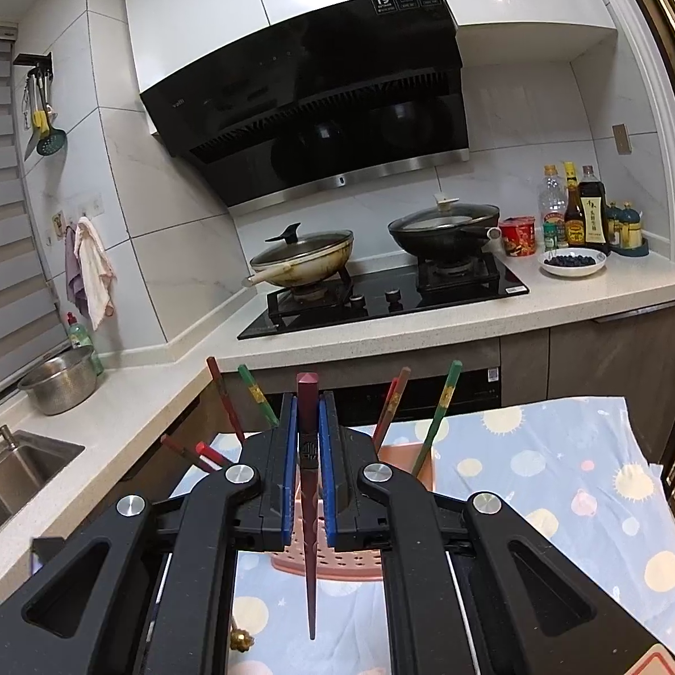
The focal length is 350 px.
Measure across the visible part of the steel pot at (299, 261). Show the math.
Real size: about 26.2 cm
Edge pixels: (260, 254), (349, 257)
Size in pixels = sqrt((349 - 260)^2 + (257 - 254)^2) = 89 px
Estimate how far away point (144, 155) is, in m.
0.883
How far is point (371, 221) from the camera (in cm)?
121.2
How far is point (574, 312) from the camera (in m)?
0.583
